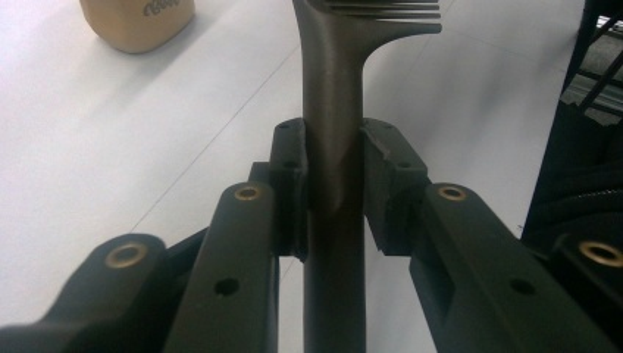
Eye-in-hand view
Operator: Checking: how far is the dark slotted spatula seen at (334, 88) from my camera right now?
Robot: 0.090 m
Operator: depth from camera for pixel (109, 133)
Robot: 0.224 m
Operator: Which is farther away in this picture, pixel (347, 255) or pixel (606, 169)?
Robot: pixel (606, 169)
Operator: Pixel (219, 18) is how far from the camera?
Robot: 0.283 m
